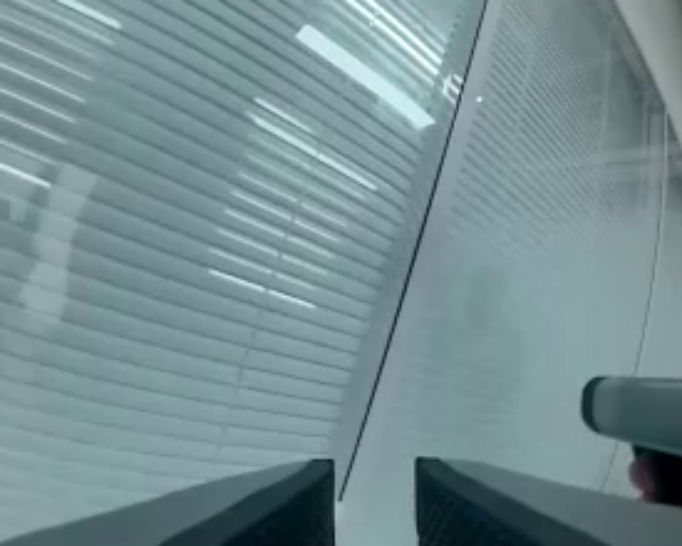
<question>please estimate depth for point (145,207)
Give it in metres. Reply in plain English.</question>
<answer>From the viewpoint of this photo, point (145,207) is 0.325m away.</answer>
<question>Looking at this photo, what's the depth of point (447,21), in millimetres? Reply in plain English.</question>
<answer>From the viewpoint of this photo, point (447,21) is 509mm away.</answer>
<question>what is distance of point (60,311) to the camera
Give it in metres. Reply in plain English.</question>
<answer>Looking through the camera, point (60,311) is about 0.289m away.</answer>
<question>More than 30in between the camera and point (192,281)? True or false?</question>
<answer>false</answer>
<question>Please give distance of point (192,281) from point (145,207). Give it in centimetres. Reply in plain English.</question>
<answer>From point (192,281) to point (145,207) it is 8.2cm.</answer>
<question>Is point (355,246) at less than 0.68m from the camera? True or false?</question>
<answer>true</answer>
